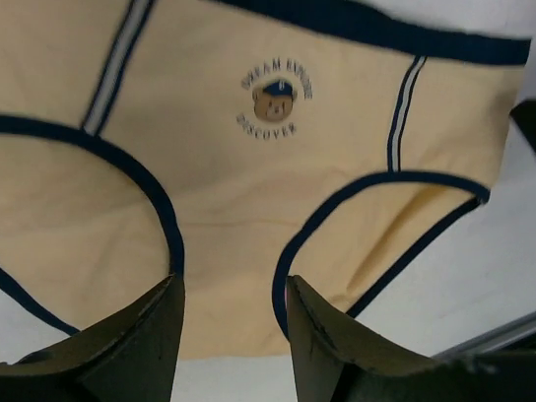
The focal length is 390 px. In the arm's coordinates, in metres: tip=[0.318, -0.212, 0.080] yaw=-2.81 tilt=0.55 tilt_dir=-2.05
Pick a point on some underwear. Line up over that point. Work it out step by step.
Underwear: at (308, 136)
Going straight down, the gripper lands at: (189, 211)
Error right in the image ≈ 0.068 m
Error up in the image ≈ 0.033 m
Image right, in the arm's axes = (cos(yaw), sin(yaw)) = (cos(-2.81), sin(-2.81)) = (-0.946, -0.326)
Image up, in the arm's axes = (-sin(yaw), cos(yaw)) = (0.326, -0.946)
Move = error right × image right + error up × image up = 0.068 × (-0.946, -0.326) + 0.033 × (0.326, -0.946) = (-0.054, -0.053) m
New position = tip + move = (0.318, -0.212) + (-0.054, -0.053) = (0.264, -0.265) m
Length of the move = √((-0.054)² + (-0.053)²) = 0.076 m
Lined up already (within 0.02 m)? 0.076 ≥ 0.02, so no
